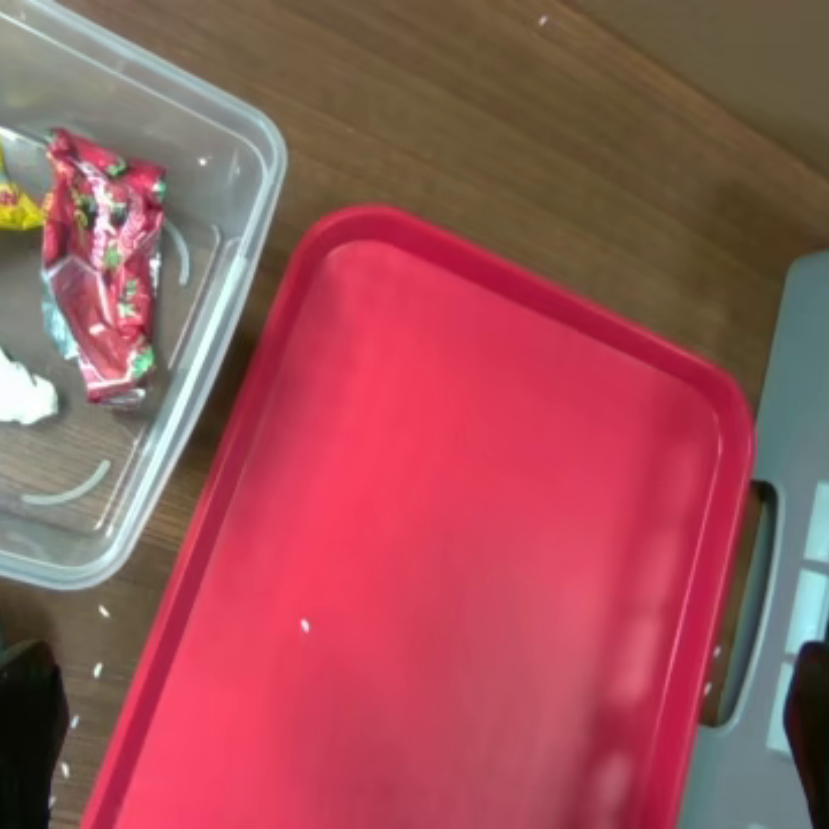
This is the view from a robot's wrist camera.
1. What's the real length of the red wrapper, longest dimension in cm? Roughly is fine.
11 cm
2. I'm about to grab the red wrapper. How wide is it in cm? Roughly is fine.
5 cm
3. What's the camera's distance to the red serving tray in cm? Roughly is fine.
38 cm
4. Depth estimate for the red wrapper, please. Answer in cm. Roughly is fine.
33 cm
